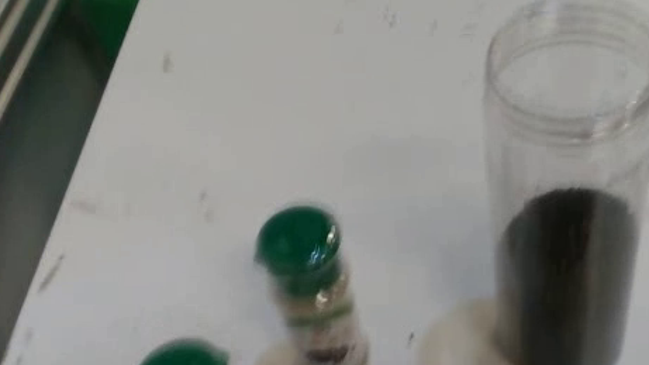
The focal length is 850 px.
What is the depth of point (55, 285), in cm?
50.4
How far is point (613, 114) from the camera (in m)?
0.282
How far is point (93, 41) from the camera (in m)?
1.038
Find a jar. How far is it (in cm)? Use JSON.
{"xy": [572, 96], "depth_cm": 33.4}
